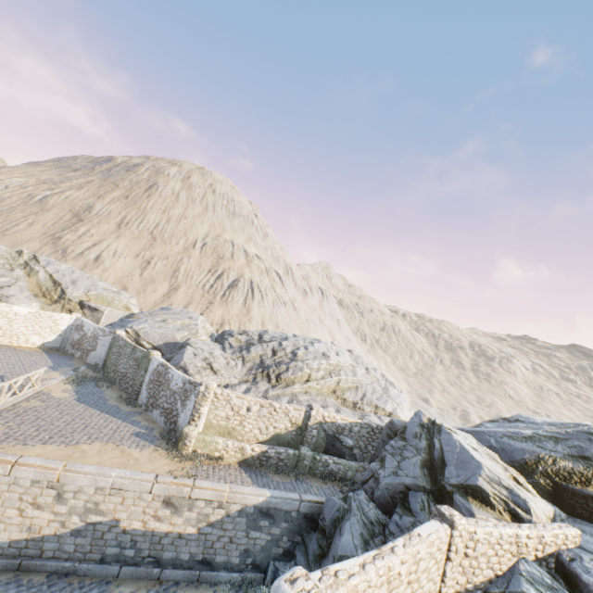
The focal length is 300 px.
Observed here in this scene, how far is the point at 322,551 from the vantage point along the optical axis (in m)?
11.4

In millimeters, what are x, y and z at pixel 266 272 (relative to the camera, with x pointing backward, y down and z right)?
(-68688, -5474, -6976)

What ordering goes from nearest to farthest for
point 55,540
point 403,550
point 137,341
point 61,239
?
point 403,550 < point 55,540 < point 137,341 < point 61,239

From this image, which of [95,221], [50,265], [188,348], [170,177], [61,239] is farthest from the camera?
[170,177]

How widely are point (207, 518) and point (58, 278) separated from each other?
90.2 ft

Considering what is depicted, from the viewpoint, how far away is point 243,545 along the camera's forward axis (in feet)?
39.5

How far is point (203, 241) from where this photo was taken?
67.1m

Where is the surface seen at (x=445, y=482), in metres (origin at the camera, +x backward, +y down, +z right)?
(-11.26, 7.05, 5.65)

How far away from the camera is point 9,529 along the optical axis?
10023 millimetres

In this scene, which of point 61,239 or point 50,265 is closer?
point 50,265

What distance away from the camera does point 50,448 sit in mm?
11492

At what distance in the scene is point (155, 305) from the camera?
150 feet

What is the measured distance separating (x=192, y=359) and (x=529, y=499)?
18738 mm

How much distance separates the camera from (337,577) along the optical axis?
207 inches

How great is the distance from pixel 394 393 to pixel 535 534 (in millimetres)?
15668

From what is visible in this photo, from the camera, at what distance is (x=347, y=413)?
1961cm

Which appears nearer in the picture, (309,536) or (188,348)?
(309,536)

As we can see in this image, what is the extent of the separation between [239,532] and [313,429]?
5.77 meters

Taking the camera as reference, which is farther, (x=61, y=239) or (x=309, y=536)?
(x=61, y=239)

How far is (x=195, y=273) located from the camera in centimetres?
5609

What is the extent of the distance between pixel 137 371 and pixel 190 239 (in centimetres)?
5009

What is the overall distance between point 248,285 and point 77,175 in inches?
2134

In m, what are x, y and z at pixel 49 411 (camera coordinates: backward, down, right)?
(-14.28, 5.56, -11.89)
